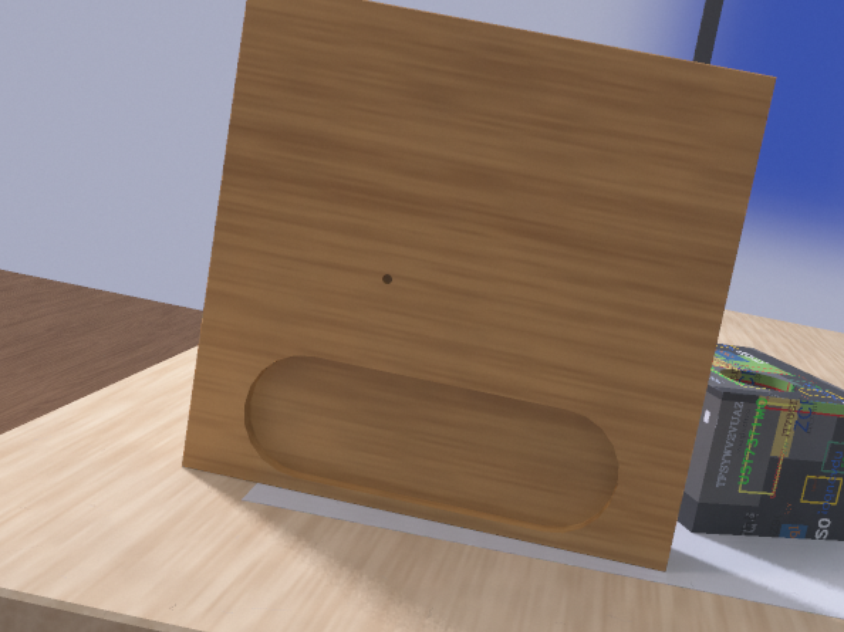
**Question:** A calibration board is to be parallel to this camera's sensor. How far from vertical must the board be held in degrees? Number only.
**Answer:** 10

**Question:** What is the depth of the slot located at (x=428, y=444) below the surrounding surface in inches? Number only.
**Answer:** 0.3

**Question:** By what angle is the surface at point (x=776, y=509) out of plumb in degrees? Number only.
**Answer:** 0

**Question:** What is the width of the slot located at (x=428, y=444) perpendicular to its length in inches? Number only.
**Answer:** 2.1

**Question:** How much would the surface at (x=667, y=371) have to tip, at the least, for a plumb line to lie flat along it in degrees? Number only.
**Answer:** 0

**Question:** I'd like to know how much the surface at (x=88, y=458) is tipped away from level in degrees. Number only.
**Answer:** 0

